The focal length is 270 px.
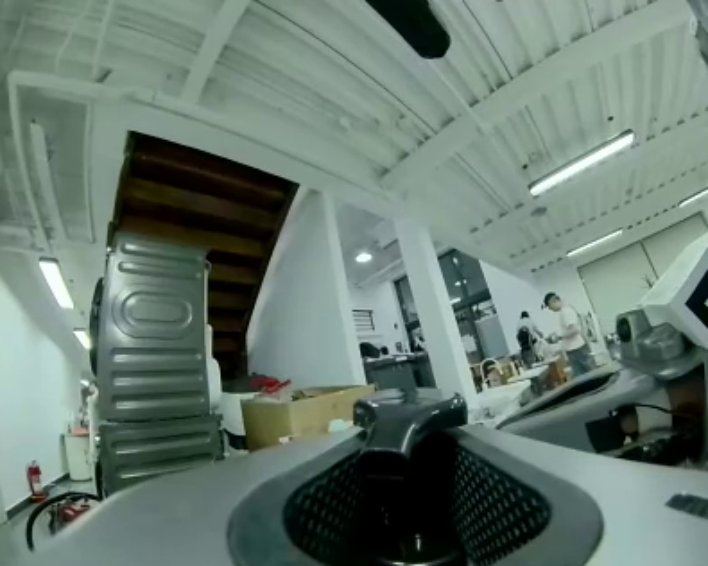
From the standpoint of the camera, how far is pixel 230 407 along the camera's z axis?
182.9 centimetres

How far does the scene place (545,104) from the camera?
1907 millimetres

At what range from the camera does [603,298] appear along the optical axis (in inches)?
171.86

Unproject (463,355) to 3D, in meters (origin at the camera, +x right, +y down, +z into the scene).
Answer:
(0.988, 0.670, 2.271)

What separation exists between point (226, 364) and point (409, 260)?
250.6 cm

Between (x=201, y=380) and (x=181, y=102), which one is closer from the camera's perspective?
(x=201, y=380)

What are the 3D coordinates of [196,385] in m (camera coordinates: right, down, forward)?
(-0.747, 0.464, 1.158)

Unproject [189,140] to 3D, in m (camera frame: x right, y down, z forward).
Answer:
(-1.086, -0.910, 1.561)

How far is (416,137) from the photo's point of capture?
2.246 meters

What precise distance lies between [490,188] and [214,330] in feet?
11.992

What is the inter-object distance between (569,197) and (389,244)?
300.0 cm

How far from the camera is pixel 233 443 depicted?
67.30 inches

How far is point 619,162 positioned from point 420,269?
340.9 centimetres

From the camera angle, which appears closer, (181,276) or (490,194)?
(181,276)

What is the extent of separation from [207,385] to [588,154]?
351.5 centimetres

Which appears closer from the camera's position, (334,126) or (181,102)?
(181,102)

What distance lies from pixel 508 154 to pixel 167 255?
3212 mm

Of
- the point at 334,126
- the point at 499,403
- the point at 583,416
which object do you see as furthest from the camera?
the point at 334,126

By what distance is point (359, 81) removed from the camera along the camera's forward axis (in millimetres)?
1688

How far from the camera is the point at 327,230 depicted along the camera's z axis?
2167 mm

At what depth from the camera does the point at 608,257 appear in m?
4.337

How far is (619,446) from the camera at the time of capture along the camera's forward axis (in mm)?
90

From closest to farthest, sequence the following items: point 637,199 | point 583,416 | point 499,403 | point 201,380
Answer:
point 583,416 → point 201,380 → point 499,403 → point 637,199
